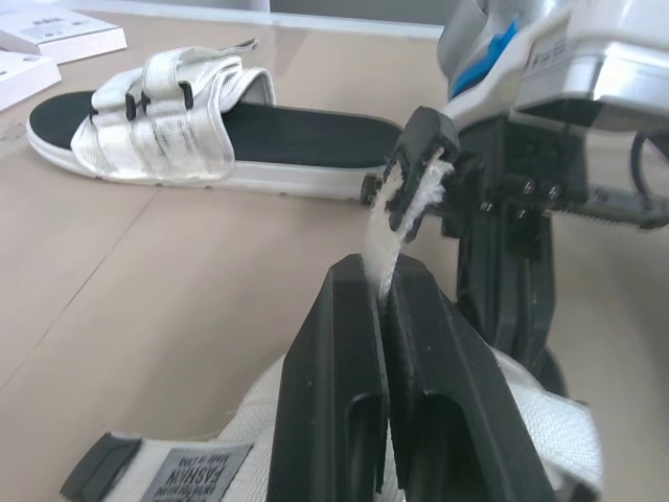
Give the depth of the spot at <313, 181> relative to the camera. Round it.
25 centimeters
Is the spot at <120, 51> further away from the camera than the spot at <167, 395>? (Y/N)
Y
Tell me the distance between the camera and the spot at <456, 336>. Round it.
6 centimeters
How far away does the spot at <25, 236> sit from the point where this was shot? Round it.
22 centimeters
For the log: distance between the spot at <120, 51> and the spot at <456, 336>? Round it.
56 centimeters
is the spot at <179, 317> more distant from the lens than the spot at <369, 264>
(Y/N)
Y
Tell me the distance between the spot at <167, 395> and the spot at <313, 181>. Round it.
14 centimeters
